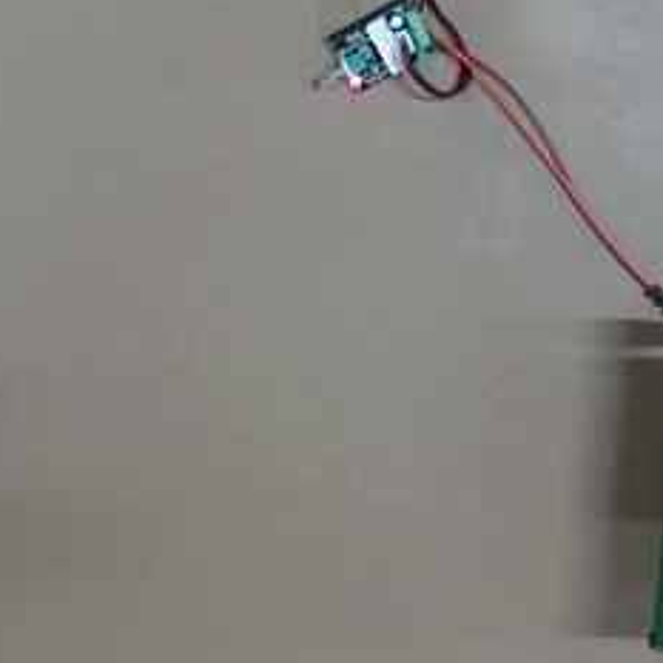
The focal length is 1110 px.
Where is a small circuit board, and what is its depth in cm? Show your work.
Pixel: (385, 38)
Edges: (319, 78), (421, 23)
Span in pixels = √((421 − 319)² + (78 − 23)²) = 116 px
Actual span ≈ 6.3 cm
Depth = focal length × actual span ÷ span in pixels = 1110 × 6.3 ÷ 116 = 60.3 cm
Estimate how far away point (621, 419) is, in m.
0.637
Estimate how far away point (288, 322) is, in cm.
62.2
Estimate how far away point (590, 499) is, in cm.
64.2
